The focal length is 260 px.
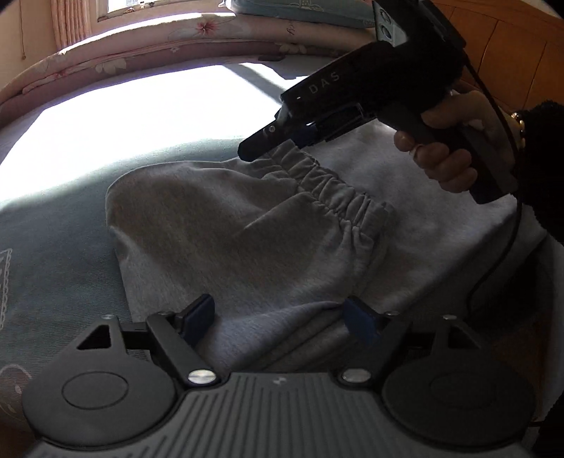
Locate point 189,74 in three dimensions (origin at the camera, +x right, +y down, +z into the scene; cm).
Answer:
(-24.0, -43.2, 56.9)

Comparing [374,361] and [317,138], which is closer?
[374,361]

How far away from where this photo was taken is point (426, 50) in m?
0.113

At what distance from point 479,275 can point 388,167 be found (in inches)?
6.23

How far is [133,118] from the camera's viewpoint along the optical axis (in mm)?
359

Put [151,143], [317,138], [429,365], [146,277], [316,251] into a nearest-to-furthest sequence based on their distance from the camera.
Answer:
[429,365] → [146,277] → [316,251] → [317,138] → [151,143]

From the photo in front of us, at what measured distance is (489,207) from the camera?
0.245 meters

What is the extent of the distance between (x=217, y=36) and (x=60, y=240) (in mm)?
925

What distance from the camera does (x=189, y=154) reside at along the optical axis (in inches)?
10.86

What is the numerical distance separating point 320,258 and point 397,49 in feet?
0.480

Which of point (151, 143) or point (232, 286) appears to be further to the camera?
point (151, 143)

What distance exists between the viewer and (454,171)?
153 mm

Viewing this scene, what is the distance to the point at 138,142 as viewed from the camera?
0.297m

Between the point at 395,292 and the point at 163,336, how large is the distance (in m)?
0.144

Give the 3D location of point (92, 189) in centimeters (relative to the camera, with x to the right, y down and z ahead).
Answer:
(-20.5, -5.2, 23.0)

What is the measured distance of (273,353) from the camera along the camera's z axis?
12.8cm

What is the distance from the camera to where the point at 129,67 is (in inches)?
27.27

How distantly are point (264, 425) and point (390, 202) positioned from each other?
0.237 m

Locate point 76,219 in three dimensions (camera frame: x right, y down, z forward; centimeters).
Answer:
(-19.7, -1.7, 19.8)

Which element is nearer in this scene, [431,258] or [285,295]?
[285,295]

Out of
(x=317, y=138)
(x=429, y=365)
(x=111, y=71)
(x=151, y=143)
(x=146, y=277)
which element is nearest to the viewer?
(x=429, y=365)

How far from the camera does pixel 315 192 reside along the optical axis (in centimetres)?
19.7
